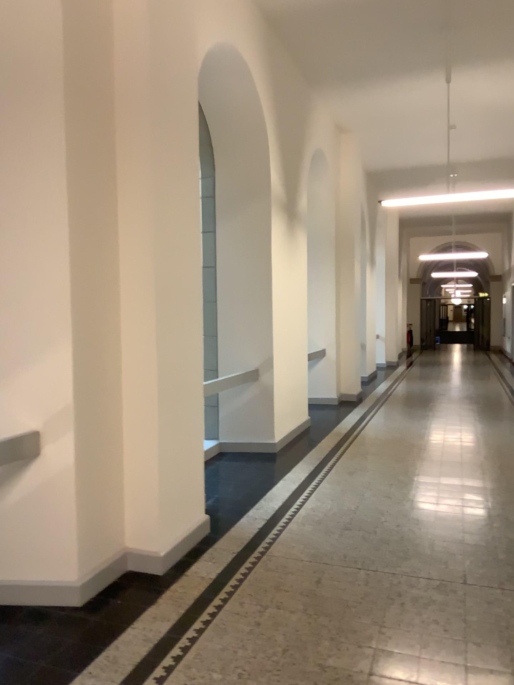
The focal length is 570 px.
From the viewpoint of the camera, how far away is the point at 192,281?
379 centimetres

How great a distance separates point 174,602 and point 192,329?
1667mm

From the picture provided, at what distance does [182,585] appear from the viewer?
3262mm

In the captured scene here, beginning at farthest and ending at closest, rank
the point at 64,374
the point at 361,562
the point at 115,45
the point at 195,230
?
the point at 195,230 > the point at 361,562 > the point at 115,45 > the point at 64,374

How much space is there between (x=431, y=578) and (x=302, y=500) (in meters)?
1.51

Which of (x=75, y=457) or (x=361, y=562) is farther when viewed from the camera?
(x=361, y=562)

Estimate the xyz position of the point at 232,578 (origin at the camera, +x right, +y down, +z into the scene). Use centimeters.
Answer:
(-15, 141, 337)

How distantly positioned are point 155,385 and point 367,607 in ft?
5.57

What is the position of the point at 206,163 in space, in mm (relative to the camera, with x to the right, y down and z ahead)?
(-363, -1239, 3977)

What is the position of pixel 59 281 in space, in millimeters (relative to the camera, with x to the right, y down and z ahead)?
(-1067, -319, 3049)

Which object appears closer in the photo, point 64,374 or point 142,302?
point 64,374

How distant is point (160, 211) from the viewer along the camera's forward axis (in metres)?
3.39

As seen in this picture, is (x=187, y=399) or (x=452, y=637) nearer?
(x=452, y=637)

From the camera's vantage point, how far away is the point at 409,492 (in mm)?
4836

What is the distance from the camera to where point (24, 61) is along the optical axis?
298 centimetres

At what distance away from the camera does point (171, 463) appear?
3.55 metres

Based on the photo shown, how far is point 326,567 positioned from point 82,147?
9.33ft

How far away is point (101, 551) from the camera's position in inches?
131

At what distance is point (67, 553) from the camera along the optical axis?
10.2ft

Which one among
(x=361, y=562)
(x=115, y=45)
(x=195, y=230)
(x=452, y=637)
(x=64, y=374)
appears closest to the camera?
(x=452, y=637)

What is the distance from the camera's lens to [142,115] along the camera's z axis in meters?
3.33

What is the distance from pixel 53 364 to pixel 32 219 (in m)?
0.78

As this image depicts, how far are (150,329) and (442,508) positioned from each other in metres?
2.73
